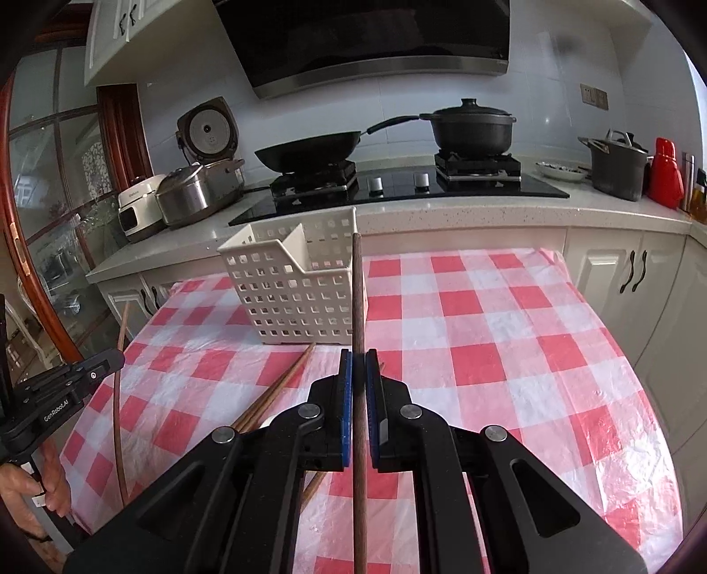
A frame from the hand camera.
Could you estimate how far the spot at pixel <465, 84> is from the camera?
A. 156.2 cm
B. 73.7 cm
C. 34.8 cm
B
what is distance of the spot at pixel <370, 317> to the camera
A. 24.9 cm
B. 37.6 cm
B
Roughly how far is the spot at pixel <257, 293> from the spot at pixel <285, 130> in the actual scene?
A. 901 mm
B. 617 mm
A
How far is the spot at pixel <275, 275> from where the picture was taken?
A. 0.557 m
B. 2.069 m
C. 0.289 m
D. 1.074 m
C
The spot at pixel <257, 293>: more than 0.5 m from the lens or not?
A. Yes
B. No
B
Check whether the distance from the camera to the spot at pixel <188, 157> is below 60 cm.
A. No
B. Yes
A
